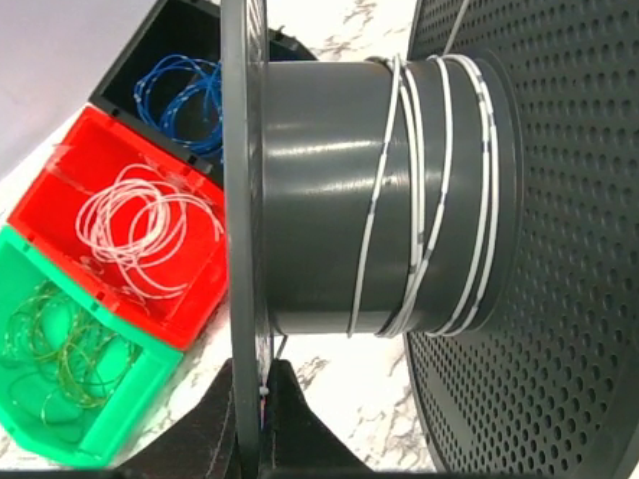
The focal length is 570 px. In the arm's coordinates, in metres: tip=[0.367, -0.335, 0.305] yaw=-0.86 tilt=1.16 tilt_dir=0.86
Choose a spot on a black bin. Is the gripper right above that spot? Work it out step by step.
Black bin: at (130, 54)
Spot straight below the gripper: (400, 421)
Gap right in the picture ≈ -0.194 m
Gap up in the picture ≈ 0.296 m
Picture right, in the arm's axes = (cos(yaw), sin(yaw)) = (cos(-0.86), sin(-0.86)) = (0.652, -0.758)
Picture up, in the arm's axes = (-sin(yaw), cos(yaw)) = (0.758, 0.652)
Move = gap right × picture right + gap up × picture up = -0.194 × (0.652, -0.758) + 0.296 × (0.758, 0.652) = (0.098, 0.340) m
Goal = tip + move = (0.367, -0.335) + (0.098, 0.340) = (0.465, 0.005) m
Distance to move = √(0.098² + 0.340²) = 0.354 m
Lined up (within 0.02 m)? 0.354 ≥ 0.02, so no
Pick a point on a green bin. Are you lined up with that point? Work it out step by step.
Green bin: at (130, 409)
Spot straight below the gripper: (400, 421)
Gap right in the picture ≈ -0.205 m
Gap up in the picture ≈ 0.012 m
Picture right, in the arm's axes = (cos(yaw), sin(yaw)) = (cos(-0.86), sin(-0.86)) = (0.652, -0.758)
Picture up, in the arm's axes = (-sin(yaw), cos(yaw)) = (0.758, 0.652)
Move = gap right × picture right + gap up × picture up = -0.205 × (0.652, -0.758) + 0.012 × (0.758, 0.652) = (-0.125, 0.163) m
Goal = tip + move = (0.367, -0.335) + (-0.125, 0.163) = (0.242, -0.172) m
Distance to move = √((-0.125)² + 0.163²) = 0.205 m
Lined up (within 0.02 m)? 0.205 ≥ 0.02, so no
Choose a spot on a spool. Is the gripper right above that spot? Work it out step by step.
Spool: at (325, 194)
Spot straight below the gripper: (400, 421)
Gap right in the picture ≈ 0.022 m (measured in the arm's xy plane; from this camera angle, the point appears left of the landing spot)
Gap up in the picture ≈ 0.041 m
Picture right, in the arm's axes = (cos(yaw), sin(yaw)) = (cos(-0.86), sin(-0.86)) = (0.652, -0.758)
Picture up, in the arm's axes = (-sin(yaw), cos(yaw)) = (0.758, 0.652)
Move = gap right × picture right + gap up × picture up = 0.022 × (0.652, -0.758) + 0.041 × (0.758, 0.652) = (0.045, 0.010) m
Goal = tip + move = (0.367, -0.335) + (0.045, 0.010) = (0.412, -0.325) m
Distance to move = √(0.045² + 0.010²) = 0.046 m
Lined up (within 0.02 m)? 0.046 ≥ 0.02, so no
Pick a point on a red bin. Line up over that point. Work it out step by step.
Red bin: at (51, 195)
Spot straight below the gripper: (400, 421)
Gap right in the picture ≈ -0.273 m
Gap up in the picture ≈ 0.187 m
Picture right, in the arm's axes = (cos(yaw), sin(yaw)) = (cos(-0.86), sin(-0.86)) = (0.652, -0.758)
Picture up, in the arm's axes = (-sin(yaw), cos(yaw)) = (0.758, 0.652)
Move = gap right × picture right + gap up × picture up = -0.273 × (0.652, -0.758) + 0.187 × (0.758, 0.652) = (-0.036, 0.329) m
Goal = tip + move = (0.367, -0.335) + (-0.036, 0.329) = (0.331, -0.006) m
Distance to move = √((-0.036)² + 0.329²) = 0.331 m
Already lined up (within 0.02 m)? 0.331 ≥ 0.02, so no
